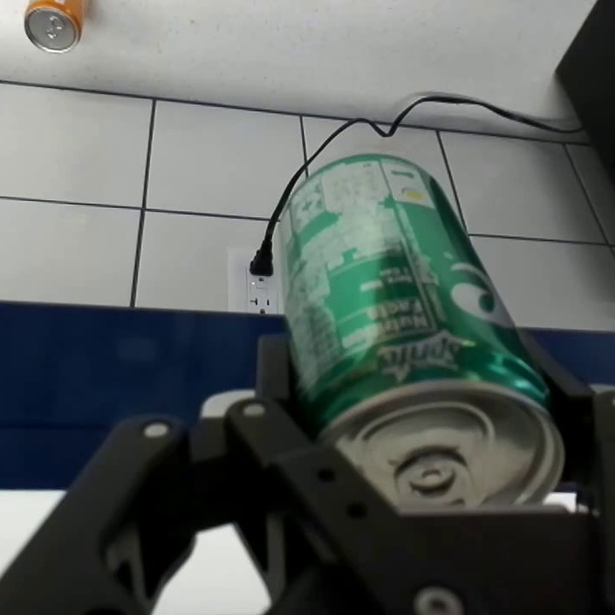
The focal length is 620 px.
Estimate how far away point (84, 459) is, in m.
0.208
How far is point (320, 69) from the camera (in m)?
0.820
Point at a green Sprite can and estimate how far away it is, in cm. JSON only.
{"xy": [423, 391], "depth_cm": 12.3}
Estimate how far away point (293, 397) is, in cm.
14.2
